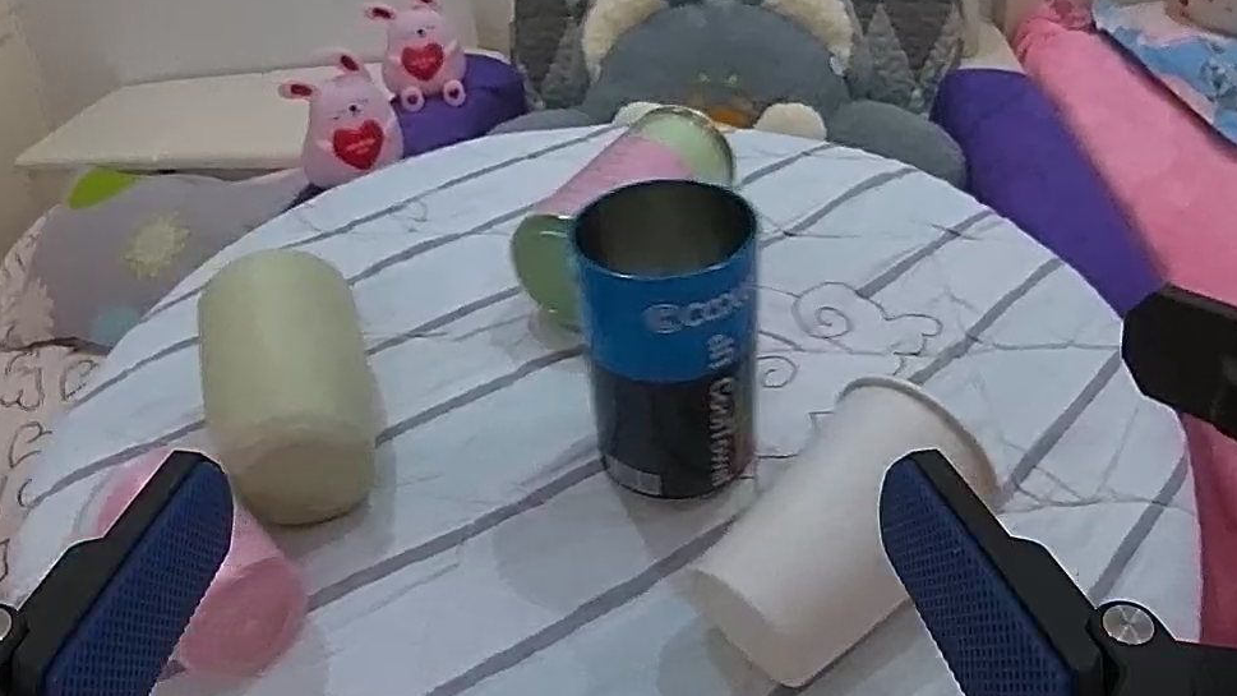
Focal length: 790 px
Pick the small pink cup at <244, 591> as your reference: is the blue metal cup at <670, 341> to the left or to the right in the frame?
[1] right [2] left
1
In the wrist camera image, does the pale green cup at <289, 386> need to be moved right or left to be at the blue metal cup at <670, 341>?
[1] right [2] left
1
The white paper cup at <835, 535> doesn't move. Which way, right or left, does the small pink cup at <244, 591> need to travel in the image to reach it?
[1] left [2] right
2
To reach the pink-and-green cup at <689, 143>, which is stationary, would the white paper cup at <835, 535> move closer to the camera or farther from the camera?
[1] farther [2] closer
1
